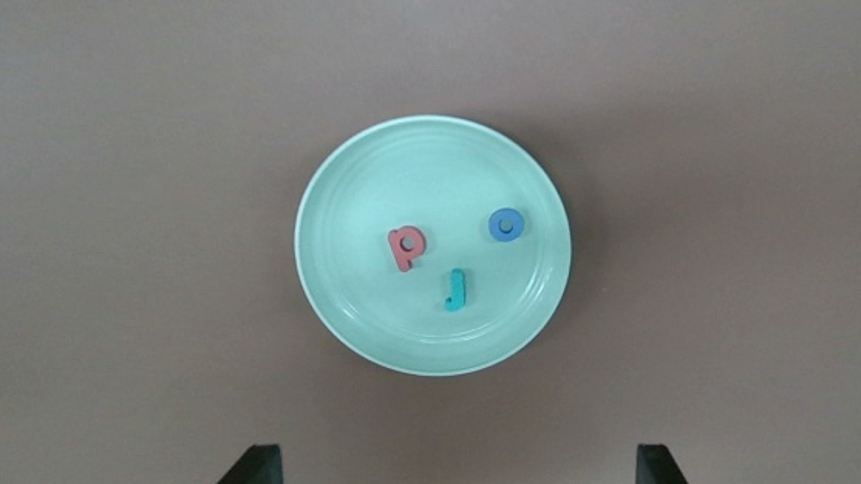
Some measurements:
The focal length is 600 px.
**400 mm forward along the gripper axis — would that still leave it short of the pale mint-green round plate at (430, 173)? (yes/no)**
No

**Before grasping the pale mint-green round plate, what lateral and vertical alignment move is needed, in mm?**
40 mm left / 79 mm up

